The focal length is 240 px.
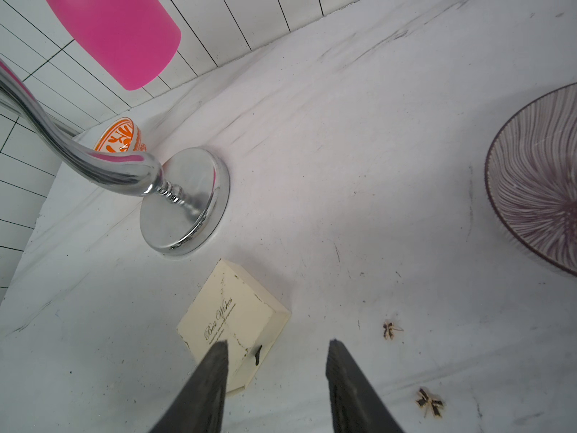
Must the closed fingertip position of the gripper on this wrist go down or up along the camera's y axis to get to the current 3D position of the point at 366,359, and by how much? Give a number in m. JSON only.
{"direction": "down", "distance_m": 0.055}

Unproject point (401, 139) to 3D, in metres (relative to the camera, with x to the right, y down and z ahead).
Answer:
(0.112, -0.071, 0.246)

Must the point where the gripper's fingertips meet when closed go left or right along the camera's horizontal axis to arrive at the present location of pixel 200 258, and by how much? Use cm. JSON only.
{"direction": "left", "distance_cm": 10.8}

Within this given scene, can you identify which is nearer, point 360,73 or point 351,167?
point 351,167

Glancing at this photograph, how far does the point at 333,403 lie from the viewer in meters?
0.09

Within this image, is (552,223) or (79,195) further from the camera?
(79,195)

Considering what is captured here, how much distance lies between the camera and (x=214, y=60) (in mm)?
449

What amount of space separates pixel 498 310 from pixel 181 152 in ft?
1.29

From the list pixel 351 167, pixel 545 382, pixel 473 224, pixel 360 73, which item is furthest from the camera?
pixel 360 73

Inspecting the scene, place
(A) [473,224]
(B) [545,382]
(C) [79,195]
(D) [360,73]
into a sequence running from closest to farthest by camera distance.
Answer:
(B) [545,382]
(A) [473,224]
(D) [360,73]
(C) [79,195]

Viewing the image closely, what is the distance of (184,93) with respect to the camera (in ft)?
1.54

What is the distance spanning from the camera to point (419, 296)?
0.20 m

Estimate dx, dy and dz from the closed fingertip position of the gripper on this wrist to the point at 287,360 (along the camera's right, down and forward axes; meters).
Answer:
(0.003, 0.070, 0.123)

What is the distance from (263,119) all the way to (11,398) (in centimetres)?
57.8

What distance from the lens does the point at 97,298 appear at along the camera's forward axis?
14.34 inches

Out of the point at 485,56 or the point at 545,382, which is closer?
the point at 545,382

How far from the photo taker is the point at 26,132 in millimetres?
570

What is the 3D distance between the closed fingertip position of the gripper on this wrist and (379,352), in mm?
132

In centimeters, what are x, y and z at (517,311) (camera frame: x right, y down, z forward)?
(15.3, 5.9, 16.9)

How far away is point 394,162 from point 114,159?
0.963 feet

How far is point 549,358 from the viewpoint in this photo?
0.513ft

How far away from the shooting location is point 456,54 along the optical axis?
9.95 inches

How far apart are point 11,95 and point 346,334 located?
32.9 centimetres

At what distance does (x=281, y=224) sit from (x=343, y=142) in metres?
0.11

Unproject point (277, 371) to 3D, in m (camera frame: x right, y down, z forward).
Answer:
(-0.010, 0.130, 0.218)

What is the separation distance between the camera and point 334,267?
0.753 feet

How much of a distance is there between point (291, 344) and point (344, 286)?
69mm
